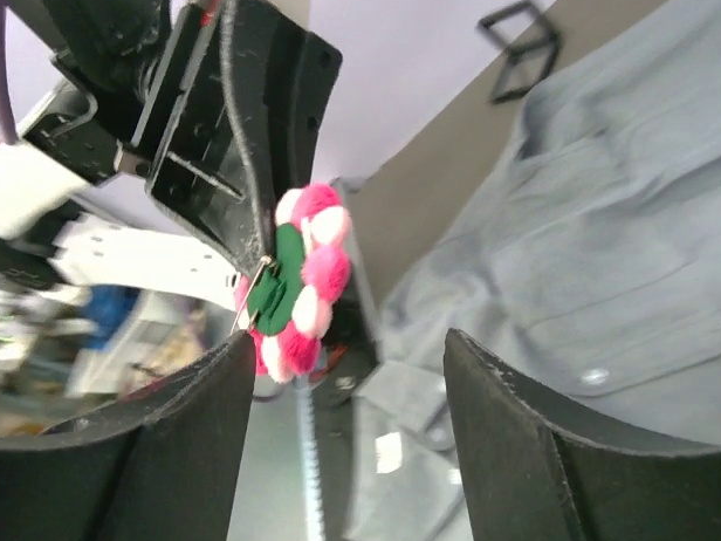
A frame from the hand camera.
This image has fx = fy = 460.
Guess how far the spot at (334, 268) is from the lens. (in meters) ~0.14 meters.
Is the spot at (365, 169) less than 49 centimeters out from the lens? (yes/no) No.
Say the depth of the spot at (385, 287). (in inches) ~21 inches.
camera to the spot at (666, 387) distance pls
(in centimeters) ~28 centimeters.
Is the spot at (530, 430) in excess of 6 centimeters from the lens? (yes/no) Yes.
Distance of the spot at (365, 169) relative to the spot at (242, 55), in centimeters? ~59 centimeters.
